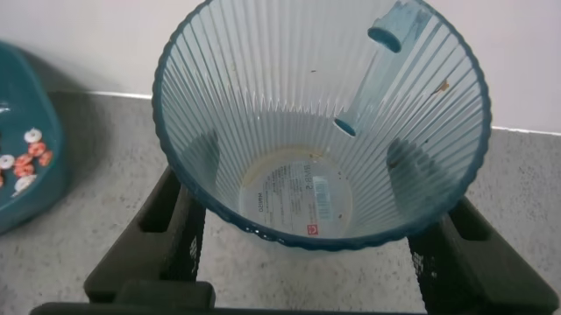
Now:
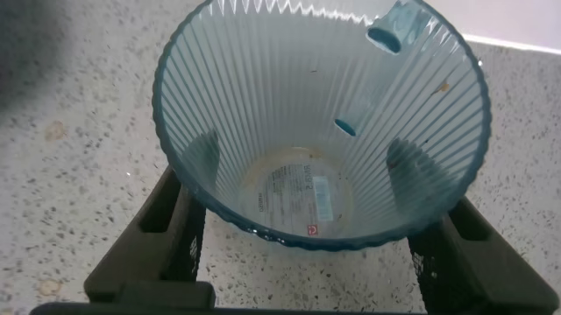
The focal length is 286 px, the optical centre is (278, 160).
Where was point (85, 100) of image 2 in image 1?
[125, 177]
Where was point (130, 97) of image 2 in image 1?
[153, 174]
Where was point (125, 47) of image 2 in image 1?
[149, 141]
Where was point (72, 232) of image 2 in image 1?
hidden
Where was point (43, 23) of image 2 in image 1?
[98, 129]
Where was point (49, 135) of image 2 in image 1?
[104, 201]
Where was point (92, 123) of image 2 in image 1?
[130, 192]
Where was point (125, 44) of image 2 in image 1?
[149, 139]
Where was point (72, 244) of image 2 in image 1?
hidden
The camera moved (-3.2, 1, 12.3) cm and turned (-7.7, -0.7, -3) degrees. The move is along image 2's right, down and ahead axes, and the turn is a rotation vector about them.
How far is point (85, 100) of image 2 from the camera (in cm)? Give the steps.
Match in image 1: (125, 177)
Lens distortion: small
Corrected for the turn = (125, 177) rotated by (7.7, 0.7, 3) degrees = (129, 131)
Shift in x = 129 - 85 = 44 px
Pixels from centre = 129 - 278 = -149 px
Depth = (focal length * move right - pixels from centre * move ahead) / shift = (286 * (-3.2) - (-149) * 12.3) / 44 = (-915.2 - (-1832.7)) / 44 = 917.5 / 44 = 20.9 cm
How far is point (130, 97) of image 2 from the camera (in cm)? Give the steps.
Match in image 1: (153, 174)
Lens distortion: small
Corrected for the turn = (153, 174) rotated by (7.7, 0.7, 3) degrees = (157, 129)
Shift in y = 129 - 97 = 32 px
Pixels from centre = 129 - 160 = -31 px
Depth = (focal length * move down - pixels from centre * move ahead) / shift = (286 * 1 - (-31) * 12.3) / 32 = (286 - (-381.3)) / 32 = 667.3 / 32 = 20.9 cm
